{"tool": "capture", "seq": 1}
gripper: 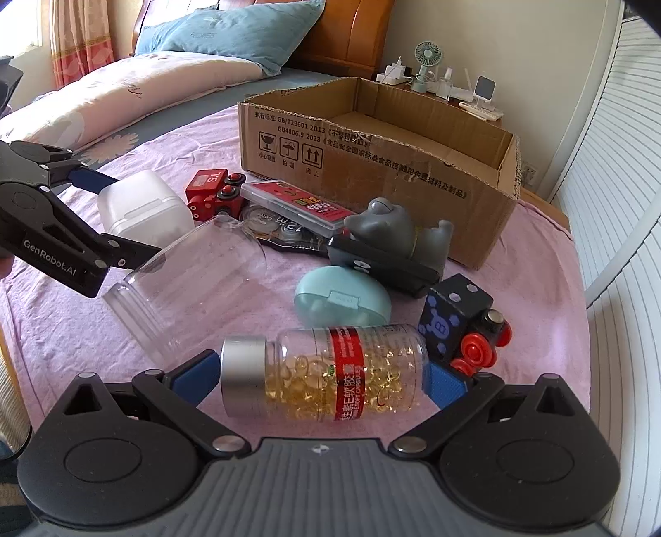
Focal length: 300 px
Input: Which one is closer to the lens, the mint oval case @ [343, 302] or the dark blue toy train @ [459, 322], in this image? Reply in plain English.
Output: Going with the dark blue toy train.
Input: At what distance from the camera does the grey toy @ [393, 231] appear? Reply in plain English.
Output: About 17.9cm from the camera.
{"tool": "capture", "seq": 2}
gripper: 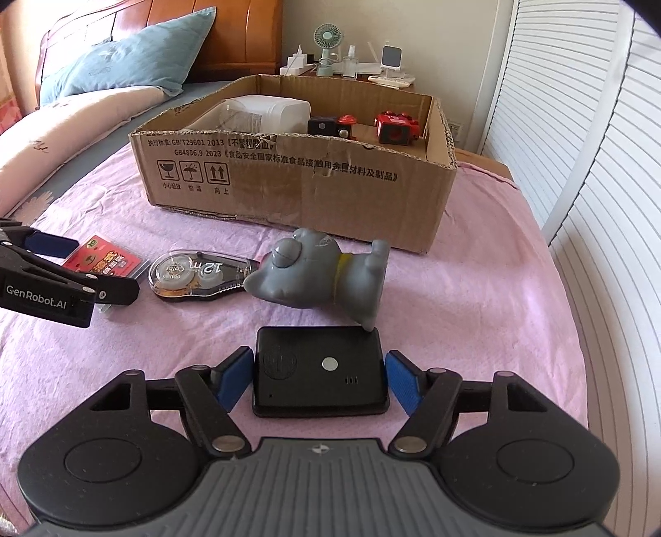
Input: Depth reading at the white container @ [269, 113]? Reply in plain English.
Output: Roughly 27.5cm.
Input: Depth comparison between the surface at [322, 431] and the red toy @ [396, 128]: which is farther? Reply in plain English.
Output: The red toy @ [396, 128] sits farther back.
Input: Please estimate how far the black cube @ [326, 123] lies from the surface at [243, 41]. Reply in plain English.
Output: It's about 94.4cm.
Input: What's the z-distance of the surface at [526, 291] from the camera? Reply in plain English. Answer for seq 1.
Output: 22.4cm from the camera.
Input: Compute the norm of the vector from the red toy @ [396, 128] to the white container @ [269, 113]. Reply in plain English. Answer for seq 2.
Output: About 14.3cm apart.
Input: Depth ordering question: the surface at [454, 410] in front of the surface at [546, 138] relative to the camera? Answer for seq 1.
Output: yes
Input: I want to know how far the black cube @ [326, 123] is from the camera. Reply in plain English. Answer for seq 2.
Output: I'd say 28.1cm.
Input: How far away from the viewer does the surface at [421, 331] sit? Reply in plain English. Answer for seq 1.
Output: 17.2cm from the camera.
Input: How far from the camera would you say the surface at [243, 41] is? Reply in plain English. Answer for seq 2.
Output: Its depth is about 83.0cm.
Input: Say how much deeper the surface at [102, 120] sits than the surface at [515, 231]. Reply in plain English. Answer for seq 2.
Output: 33.2cm more distance.
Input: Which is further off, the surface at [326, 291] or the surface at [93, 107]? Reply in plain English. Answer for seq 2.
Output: The surface at [93, 107] is further away.
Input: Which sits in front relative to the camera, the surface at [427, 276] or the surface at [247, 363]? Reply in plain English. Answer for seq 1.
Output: The surface at [247, 363] is nearer.
